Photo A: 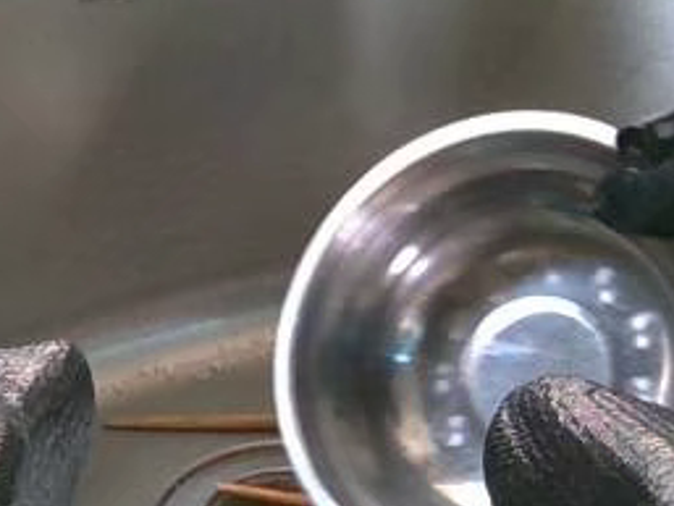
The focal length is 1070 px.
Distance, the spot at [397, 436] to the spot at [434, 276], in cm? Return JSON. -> {"value_cm": 5.5}
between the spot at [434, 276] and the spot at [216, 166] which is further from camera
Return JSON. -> {"value": "spot at [216, 166]"}
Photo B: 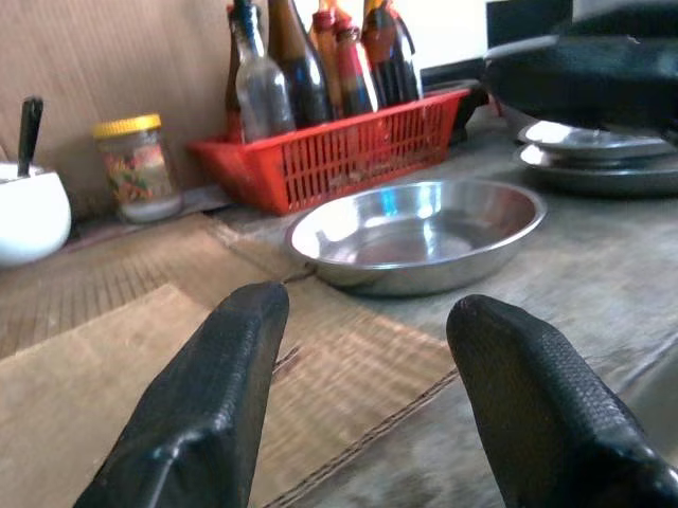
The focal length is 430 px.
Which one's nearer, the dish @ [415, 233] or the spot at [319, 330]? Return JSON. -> {"value": "spot at [319, 330]"}
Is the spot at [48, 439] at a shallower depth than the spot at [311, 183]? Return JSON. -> {"value": true}
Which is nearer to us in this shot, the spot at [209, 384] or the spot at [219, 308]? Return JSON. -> {"value": "spot at [209, 384]"}
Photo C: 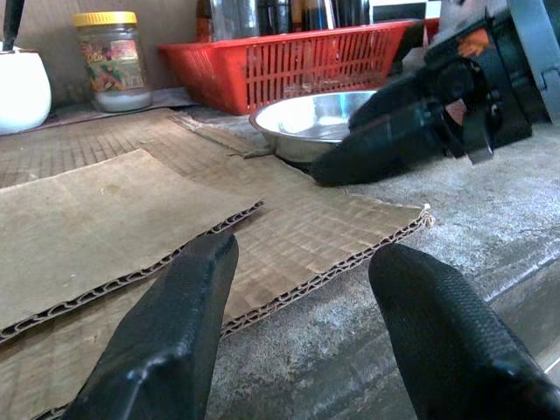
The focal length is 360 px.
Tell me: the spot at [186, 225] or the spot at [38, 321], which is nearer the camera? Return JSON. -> {"value": "spot at [38, 321]"}
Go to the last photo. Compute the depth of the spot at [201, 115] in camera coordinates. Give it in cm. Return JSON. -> {"value_cm": 44.6}
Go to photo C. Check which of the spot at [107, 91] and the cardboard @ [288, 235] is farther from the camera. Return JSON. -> {"value": "spot at [107, 91]"}
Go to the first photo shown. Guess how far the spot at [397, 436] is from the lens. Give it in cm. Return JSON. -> {"value_cm": 35.9}
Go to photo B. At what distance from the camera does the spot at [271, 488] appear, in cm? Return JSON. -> {"value_cm": 13.6}
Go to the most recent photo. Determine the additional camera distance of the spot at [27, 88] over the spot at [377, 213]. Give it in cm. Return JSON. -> {"value_cm": 23.8}
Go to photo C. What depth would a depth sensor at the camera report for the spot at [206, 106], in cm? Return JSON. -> {"value_cm": 49.2}
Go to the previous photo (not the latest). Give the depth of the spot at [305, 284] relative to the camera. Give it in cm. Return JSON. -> {"value_cm": 27.1}
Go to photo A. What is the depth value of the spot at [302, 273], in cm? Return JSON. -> {"value_cm": 35.7}
